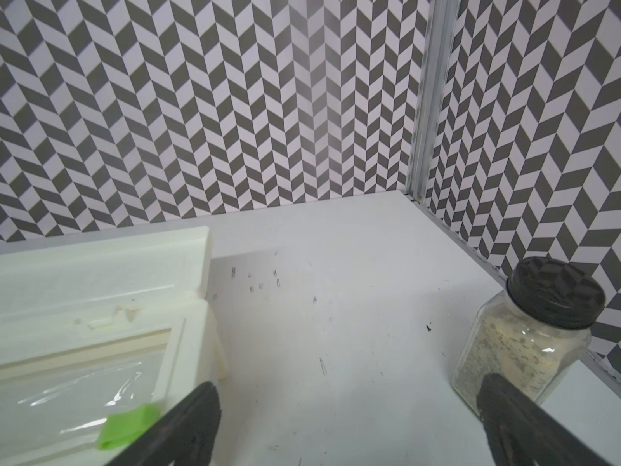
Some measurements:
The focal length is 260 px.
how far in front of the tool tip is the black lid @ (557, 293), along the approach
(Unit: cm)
5.7 centimeters.
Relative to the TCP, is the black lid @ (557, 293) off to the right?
Yes.
